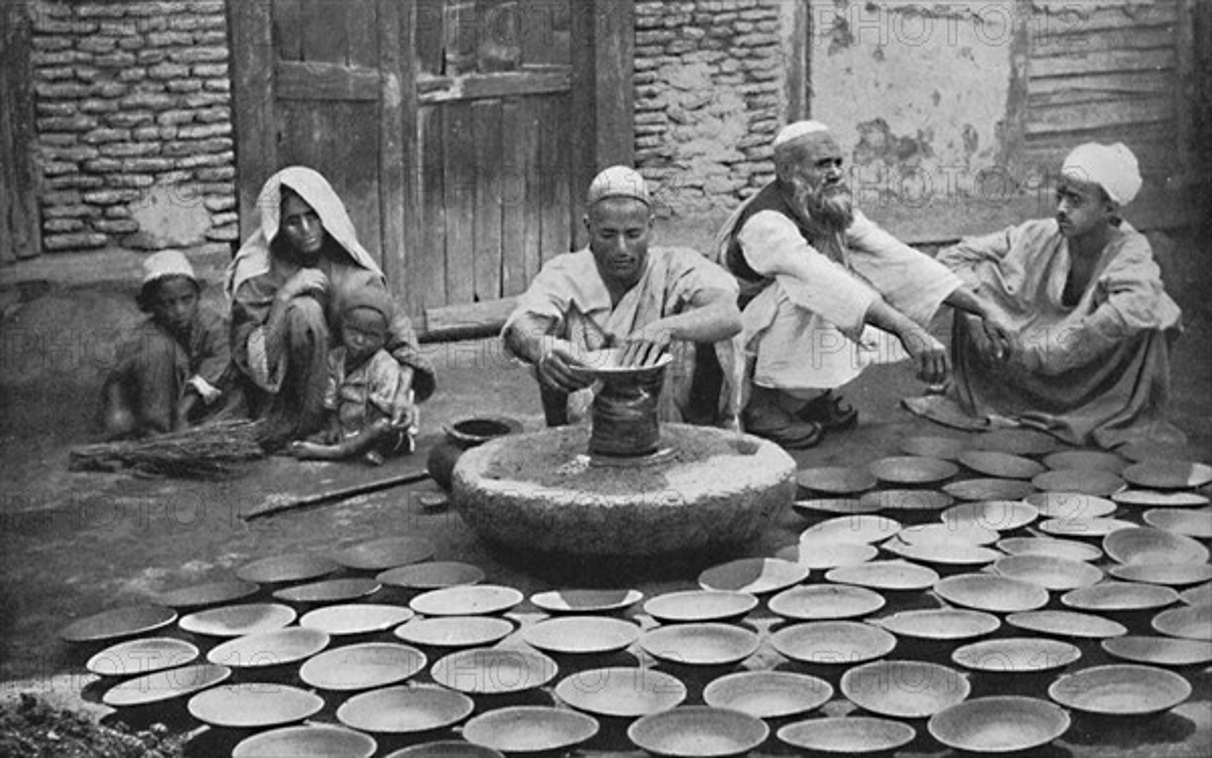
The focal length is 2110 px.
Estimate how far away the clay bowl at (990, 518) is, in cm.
805.5
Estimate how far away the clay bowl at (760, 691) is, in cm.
637.9
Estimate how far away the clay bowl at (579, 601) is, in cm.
708.6
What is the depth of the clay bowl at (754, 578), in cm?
732.2
